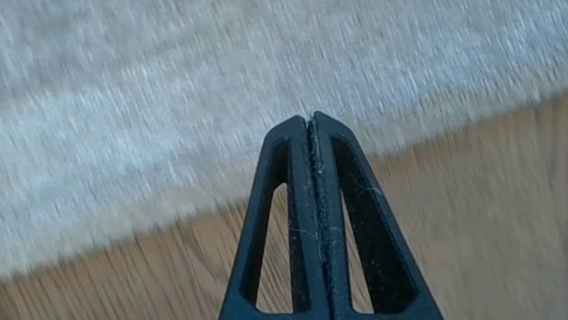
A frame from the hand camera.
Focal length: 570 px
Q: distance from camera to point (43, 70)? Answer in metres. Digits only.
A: 0.338
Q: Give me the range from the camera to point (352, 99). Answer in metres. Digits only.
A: 0.364
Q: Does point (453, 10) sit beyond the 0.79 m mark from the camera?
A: No.
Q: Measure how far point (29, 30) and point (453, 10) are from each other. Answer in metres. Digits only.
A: 0.260
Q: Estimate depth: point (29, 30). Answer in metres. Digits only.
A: 0.332
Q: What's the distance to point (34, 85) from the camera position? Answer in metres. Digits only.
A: 0.339
